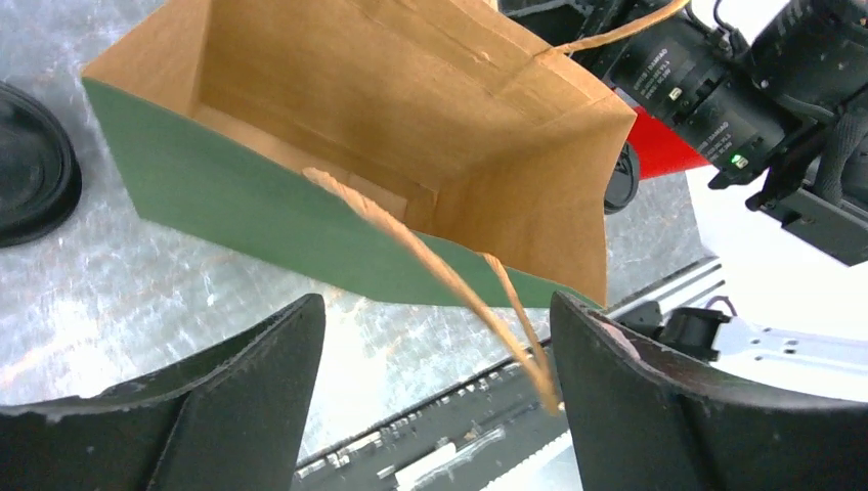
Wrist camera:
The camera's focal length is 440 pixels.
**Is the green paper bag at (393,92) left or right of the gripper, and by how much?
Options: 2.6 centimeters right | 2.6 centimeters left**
2.6 centimeters left

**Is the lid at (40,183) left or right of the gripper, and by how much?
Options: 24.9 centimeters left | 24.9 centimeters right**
24.9 centimeters left

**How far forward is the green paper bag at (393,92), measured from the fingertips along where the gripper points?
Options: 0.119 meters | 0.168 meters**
0.168 meters

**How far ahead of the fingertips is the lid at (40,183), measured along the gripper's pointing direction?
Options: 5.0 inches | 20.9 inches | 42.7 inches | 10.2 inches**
5.0 inches

